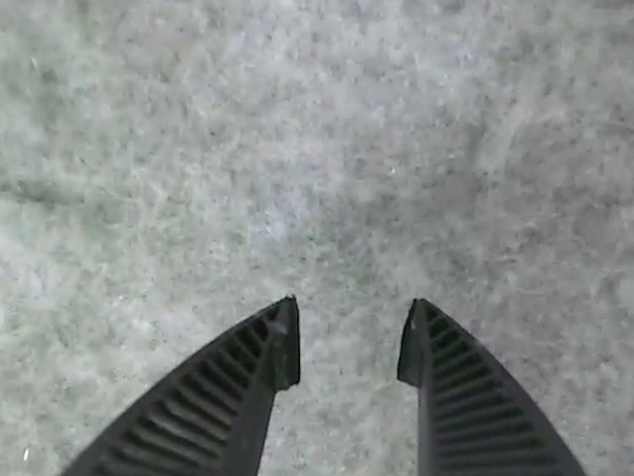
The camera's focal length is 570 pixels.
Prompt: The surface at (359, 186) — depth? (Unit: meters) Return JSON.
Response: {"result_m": 0.146}

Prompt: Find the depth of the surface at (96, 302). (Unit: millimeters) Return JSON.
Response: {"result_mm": 156}

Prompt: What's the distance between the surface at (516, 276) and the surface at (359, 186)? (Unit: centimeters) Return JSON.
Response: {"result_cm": 4.7}

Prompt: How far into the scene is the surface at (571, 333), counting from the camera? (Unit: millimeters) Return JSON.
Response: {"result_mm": 149}

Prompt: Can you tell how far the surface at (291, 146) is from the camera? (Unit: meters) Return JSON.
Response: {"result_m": 0.146}

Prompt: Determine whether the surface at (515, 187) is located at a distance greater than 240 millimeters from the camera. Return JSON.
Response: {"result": false}

